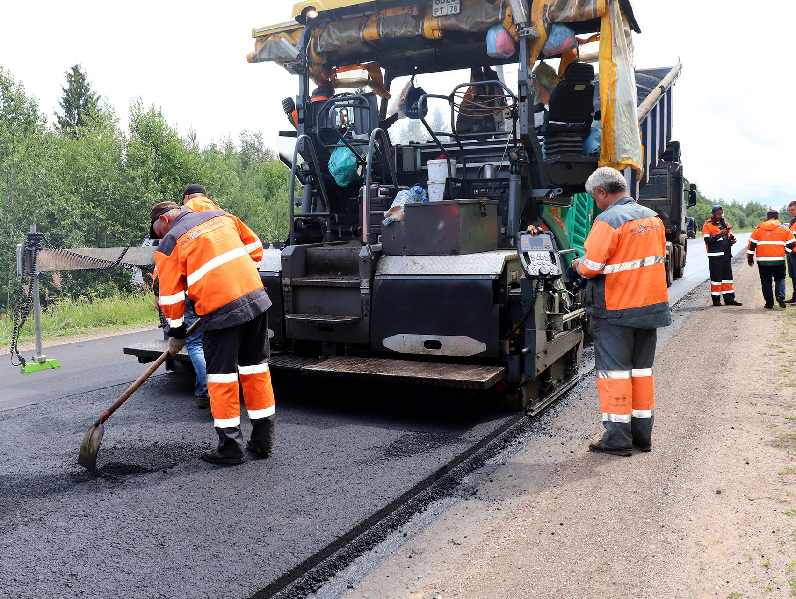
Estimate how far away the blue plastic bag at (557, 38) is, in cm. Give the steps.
Edge pixels: (543, 45), (578, 45)
Physical size ~ 26.7 cm
Size in the image = 578 - 543 = 35 px
Focal length ~ 640 px
Distance from the camera = focal length * physical size / size in the image = 640 * 26.7 / 35 = 488.2 cm
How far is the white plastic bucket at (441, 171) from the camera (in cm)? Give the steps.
Edge pixels: (427, 169), (455, 169)
Physical size ~ 23.5 cm
Size in the image = 455 - 427 = 28 px
Distance from the camera = focal length * physical size / size in the image = 640 * 23.5 / 28 = 537.1 cm
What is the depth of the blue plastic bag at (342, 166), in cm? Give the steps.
Edge pixels: (340, 141), (340, 186)
Physical size ~ 40.9 cm
Size in the image = 186 - 141 = 45 px
Distance from the camera = focal length * physical size / size in the image = 640 * 40.9 / 45 = 581.7 cm
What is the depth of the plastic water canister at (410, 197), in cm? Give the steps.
Edge pixels: (391, 204), (426, 193)
Physical size ~ 30.6 cm
Size in the image = sqrt((426 - 391)**2 + (204 - 193)**2) = 37 px
Distance from the camera = focal length * physical size / size in the image = 640 * 30.6 / 37 = 529.3 cm
